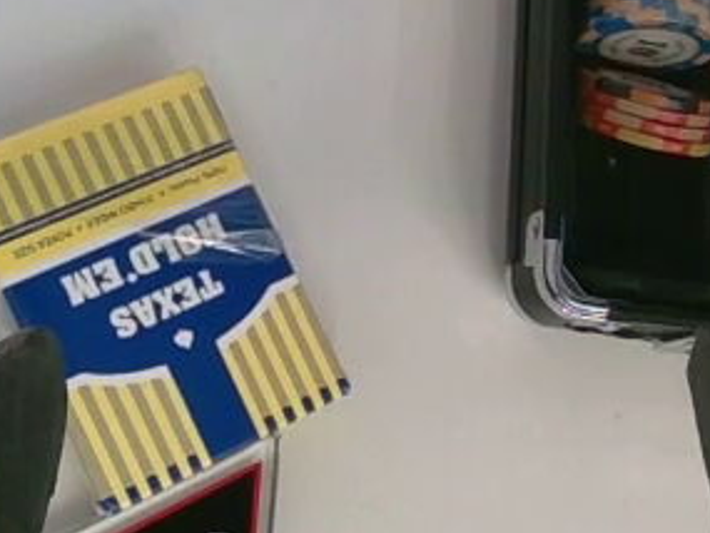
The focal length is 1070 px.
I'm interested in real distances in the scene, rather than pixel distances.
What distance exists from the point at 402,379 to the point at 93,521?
89mm

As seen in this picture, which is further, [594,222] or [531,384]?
[531,384]

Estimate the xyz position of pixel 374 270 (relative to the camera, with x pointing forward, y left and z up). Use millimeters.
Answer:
(301, -6, -1)

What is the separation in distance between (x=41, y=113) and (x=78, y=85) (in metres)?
0.01

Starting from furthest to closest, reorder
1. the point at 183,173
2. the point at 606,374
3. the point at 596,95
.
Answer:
the point at 606,374, the point at 596,95, the point at 183,173

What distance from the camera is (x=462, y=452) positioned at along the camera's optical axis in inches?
11.82

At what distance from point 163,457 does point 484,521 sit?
95 millimetres

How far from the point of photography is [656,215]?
0.974 ft

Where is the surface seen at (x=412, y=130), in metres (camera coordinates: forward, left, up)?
(0.311, -0.017, 0.040)

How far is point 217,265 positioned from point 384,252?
5.5 cm

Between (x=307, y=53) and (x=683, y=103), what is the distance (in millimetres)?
106

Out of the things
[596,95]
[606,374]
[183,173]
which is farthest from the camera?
[606,374]

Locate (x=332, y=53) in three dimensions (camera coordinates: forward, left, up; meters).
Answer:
(0.307, 0.006, 0.062)

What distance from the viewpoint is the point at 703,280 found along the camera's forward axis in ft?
0.95

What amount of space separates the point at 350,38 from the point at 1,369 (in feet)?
0.66

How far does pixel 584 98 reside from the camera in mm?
294

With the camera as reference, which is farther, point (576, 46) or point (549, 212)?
point (576, 46)

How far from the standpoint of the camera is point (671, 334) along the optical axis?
293 mm

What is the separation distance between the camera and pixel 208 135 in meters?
0.27

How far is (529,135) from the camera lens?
11.69 inches

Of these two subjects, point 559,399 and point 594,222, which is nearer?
point 594,222

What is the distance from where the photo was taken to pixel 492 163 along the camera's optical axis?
0.32 metres

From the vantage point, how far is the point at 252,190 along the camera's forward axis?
0.27m
